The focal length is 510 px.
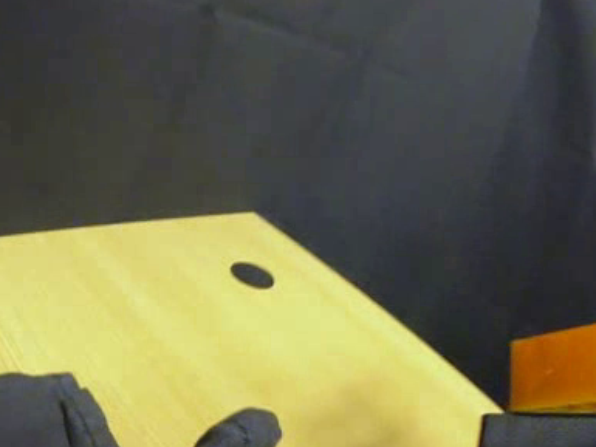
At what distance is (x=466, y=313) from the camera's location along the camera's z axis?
29.58 inches

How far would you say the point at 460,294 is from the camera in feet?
2.430

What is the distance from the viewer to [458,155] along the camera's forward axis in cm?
64.2

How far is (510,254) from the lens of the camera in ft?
2.345

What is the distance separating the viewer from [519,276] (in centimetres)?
72.7

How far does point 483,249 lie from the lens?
0.710 m

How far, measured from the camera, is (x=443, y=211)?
683 mm
